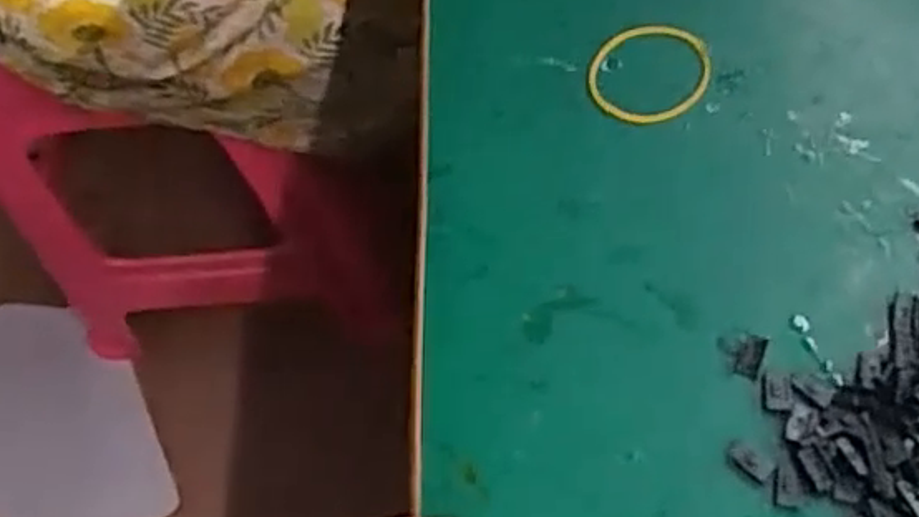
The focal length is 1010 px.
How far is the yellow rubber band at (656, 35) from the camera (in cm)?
39.4
